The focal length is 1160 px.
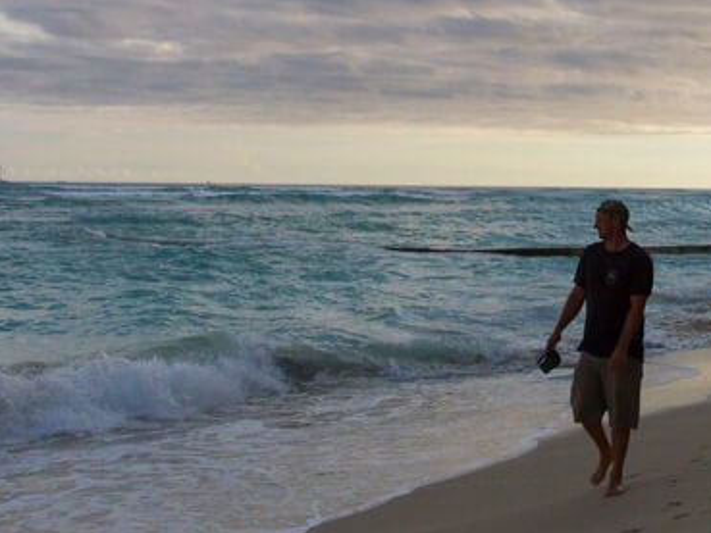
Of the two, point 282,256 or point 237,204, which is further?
point 237,204

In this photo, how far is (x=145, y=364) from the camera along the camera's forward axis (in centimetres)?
1372

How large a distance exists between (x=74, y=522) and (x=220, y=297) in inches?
574

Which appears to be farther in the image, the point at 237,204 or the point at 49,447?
the point at 237,204

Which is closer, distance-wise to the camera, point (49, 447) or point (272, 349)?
point (49, 447)

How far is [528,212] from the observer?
7000 cm

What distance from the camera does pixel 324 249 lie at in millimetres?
35420

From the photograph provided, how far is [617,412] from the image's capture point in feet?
24.7

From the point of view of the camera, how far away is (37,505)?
8941mm

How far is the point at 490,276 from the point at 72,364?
54.4ft

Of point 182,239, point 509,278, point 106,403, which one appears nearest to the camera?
point 106,403

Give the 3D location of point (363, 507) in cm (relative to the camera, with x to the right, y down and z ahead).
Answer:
(9, 162, 824)

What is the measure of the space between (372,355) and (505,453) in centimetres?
623

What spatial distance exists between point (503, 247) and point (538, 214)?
27.3 metres

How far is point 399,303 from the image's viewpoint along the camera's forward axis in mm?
22644

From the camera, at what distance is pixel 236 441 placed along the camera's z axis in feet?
36.2

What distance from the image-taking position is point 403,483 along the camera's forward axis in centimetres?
890

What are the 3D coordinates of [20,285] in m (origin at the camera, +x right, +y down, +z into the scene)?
(-6.19, 0.28, 24.02)

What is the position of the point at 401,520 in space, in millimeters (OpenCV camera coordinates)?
(327, 1618, 7756)

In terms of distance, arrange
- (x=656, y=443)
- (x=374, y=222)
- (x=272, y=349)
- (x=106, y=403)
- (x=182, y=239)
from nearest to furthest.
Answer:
(x=656, y=443), (x=106, y=403), (x=272, y=349), (x=182, y=239), (x=374, y=222)

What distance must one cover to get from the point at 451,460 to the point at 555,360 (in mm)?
2029

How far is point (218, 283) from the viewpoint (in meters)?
24.9

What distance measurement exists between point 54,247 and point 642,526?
27.6 metres
